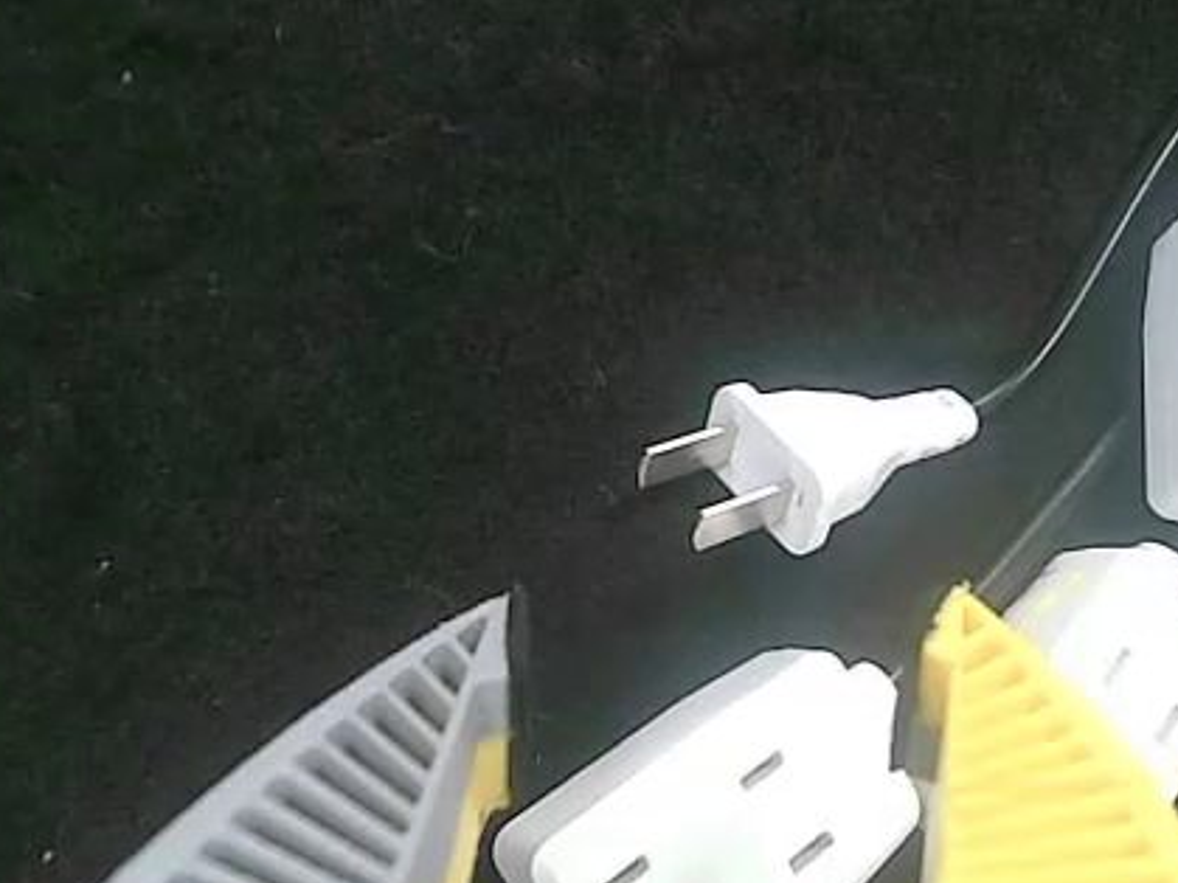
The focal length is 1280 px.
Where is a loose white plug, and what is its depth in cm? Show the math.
Position in the image: (808, 454)
Opposite edges: (806, 555), (811, 392)
Span in the image = sqrt((811 - 806)**2 + (555 - 392)**2) = 163 px
Real span ~ 2.1 cm
Distance = focal length * real span / span in the image = 1280 * 2.1 / 163 = 16.5 cm
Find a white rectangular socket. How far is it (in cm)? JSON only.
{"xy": [709, 878], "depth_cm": 14.6}
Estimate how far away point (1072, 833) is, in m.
0.101
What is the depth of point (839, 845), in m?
0.153
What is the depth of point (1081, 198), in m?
0.194
